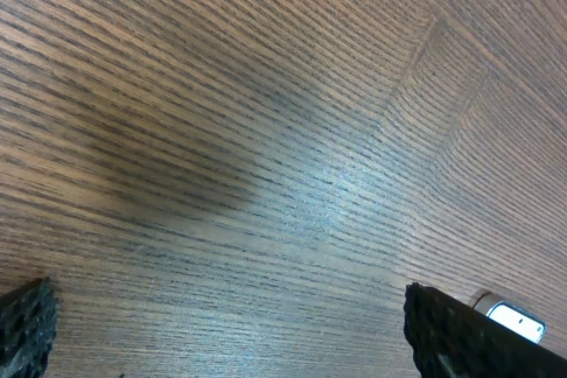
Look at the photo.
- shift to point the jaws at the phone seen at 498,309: right 13.7 cm, down 7.8 cm
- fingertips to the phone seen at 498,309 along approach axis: 7.2 cm
